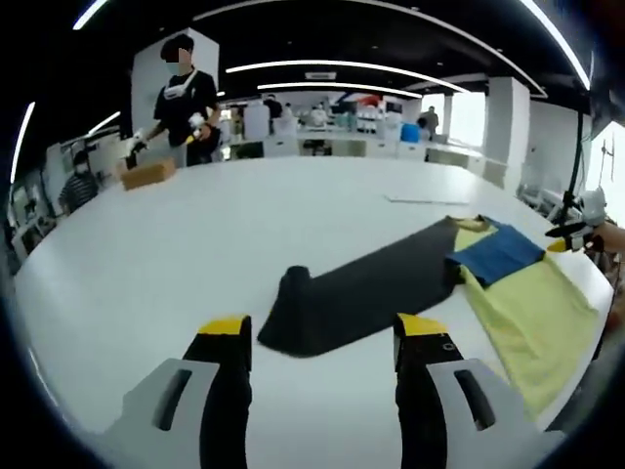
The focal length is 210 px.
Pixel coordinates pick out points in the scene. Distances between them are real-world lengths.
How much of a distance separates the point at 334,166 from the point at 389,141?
5.761 feet

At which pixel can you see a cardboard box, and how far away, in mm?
(147, 174), 680 mm

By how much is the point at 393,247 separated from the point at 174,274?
35.4 centimetres

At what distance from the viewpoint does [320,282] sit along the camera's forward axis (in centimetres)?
26.0

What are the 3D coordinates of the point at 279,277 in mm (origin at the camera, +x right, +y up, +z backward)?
(-56, -63, -269)

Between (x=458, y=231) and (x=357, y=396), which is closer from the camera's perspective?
(x=357, y=396)

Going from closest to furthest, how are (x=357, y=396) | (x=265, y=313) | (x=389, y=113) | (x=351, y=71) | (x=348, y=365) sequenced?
(x=357, y=396)
(x=348, y=365)
(x=265, y=313)
(x=389, y=113)
(x=351, y=71)

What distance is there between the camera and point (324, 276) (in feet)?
0.890

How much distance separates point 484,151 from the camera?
330.3 centimetres

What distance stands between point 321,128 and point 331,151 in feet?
3.673

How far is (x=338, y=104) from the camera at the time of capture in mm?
5509

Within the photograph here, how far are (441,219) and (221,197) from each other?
56.7 centimetres

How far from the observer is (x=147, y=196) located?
59.0 cm

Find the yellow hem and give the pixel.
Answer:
[576,341]

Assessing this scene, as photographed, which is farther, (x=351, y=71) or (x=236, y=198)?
(x=351, y=71)

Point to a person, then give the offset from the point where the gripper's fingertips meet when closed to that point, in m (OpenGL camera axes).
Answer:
[187,102], offset (-0.780, 0.794, -0.724)

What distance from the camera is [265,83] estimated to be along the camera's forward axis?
5.185m

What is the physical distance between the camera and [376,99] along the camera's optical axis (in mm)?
5640

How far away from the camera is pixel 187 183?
2.272 feet

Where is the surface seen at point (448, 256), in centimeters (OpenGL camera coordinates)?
(20.9, -4.4, -29.5)
